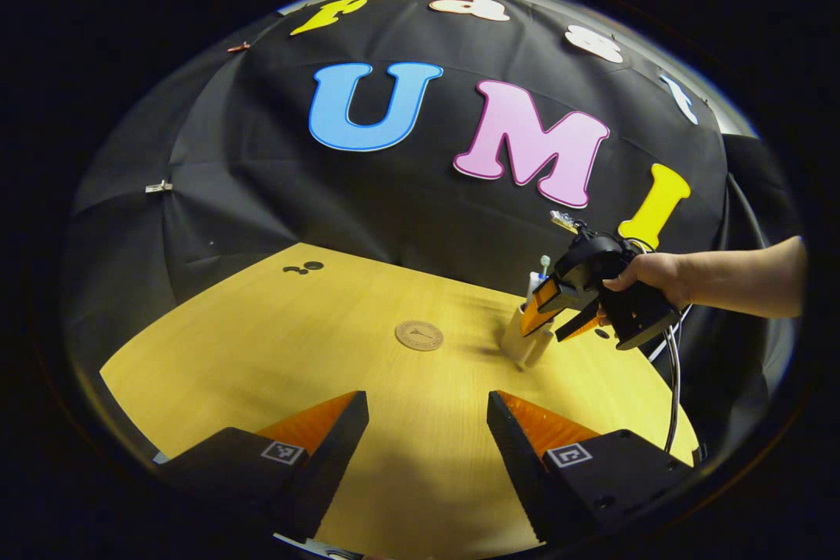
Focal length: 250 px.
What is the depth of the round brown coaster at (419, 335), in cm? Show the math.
Real span ~ 8.9 cm
Edge pixels: (395, 331), (443, 340)
Span in pixels = sqrt((443 - 395)**2 + (340 - 331)**2) = 49 px
Distance = focal length * real span / span in pixels = 250 * 8.9 / 49 = 45.4 cm
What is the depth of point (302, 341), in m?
0.347
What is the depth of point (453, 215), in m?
0.596
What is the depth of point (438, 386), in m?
0.337
